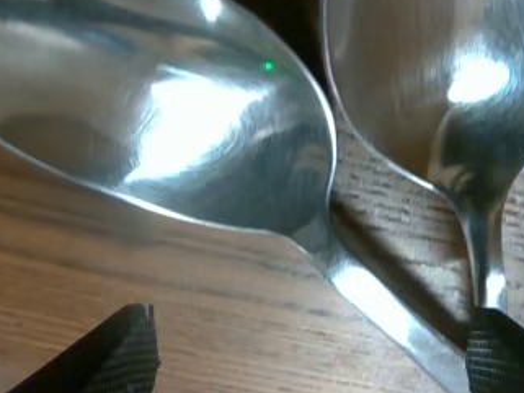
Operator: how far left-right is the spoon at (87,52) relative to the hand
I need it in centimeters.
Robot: 2.9 centimetres to the left
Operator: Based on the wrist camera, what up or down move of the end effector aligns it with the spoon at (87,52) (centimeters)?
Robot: 5.2 centimetres up
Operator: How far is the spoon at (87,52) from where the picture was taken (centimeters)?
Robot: roughly 7.2 centimetres
